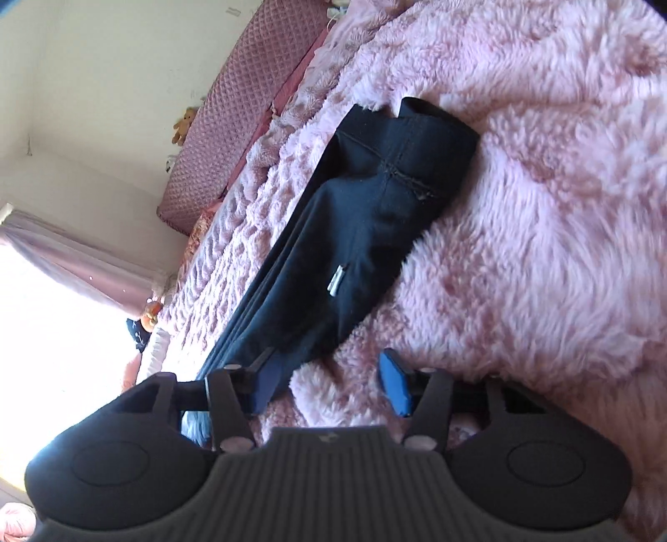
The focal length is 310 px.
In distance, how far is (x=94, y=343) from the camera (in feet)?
6.206

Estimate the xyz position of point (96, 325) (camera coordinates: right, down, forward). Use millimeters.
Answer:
(-1740, 324, 1851)

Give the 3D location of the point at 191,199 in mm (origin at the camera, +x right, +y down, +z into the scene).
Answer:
(-1025, -620, 2130)

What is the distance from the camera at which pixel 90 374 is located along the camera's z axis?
1809 mm

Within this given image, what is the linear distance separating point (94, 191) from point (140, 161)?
0.467m

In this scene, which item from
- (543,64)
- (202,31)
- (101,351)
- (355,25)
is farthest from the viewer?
(101,351)

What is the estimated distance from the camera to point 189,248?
195.6 centimetres

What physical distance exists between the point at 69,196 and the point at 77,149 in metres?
0.517

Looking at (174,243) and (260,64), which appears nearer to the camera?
(260,64)

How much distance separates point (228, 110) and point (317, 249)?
1900 mm

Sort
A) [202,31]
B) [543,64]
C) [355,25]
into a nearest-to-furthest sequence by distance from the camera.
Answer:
1. [543,64]
2. [355,25]
3. [202,31]

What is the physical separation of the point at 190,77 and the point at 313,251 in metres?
2.276

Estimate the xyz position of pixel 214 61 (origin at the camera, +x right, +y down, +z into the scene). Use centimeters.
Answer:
(-79.7, -152.5, 166.9)

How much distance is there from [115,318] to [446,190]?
2338 millimetres

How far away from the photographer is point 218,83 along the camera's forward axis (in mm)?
1591

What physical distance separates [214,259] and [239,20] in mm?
1727

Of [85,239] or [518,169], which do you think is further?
[85,239]

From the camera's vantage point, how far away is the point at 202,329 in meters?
0.738

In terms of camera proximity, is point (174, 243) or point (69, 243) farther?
point (174, 243)

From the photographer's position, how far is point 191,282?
118.4 centimetres

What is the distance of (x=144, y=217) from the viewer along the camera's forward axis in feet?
7.112

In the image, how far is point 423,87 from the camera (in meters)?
0.184

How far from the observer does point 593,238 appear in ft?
0.211
